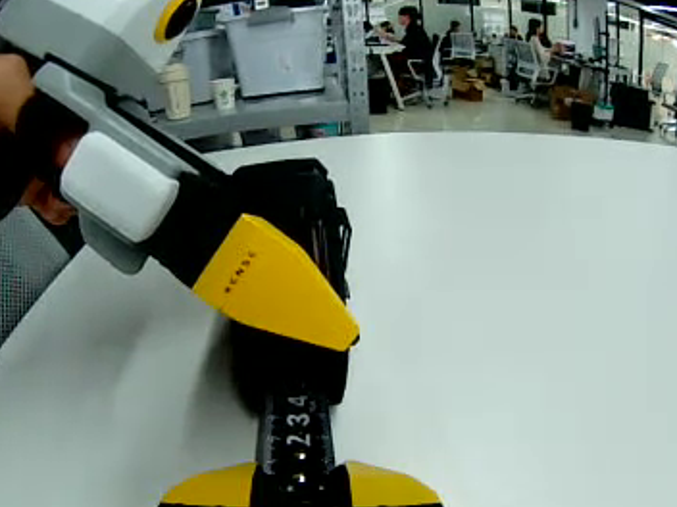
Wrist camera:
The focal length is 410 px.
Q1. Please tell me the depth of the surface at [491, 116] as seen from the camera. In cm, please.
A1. 391.7 centimeters

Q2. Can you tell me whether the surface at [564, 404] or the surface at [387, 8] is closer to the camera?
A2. The surface at [564, 404]

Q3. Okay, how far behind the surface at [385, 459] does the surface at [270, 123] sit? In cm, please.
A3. 83.0 centimeters

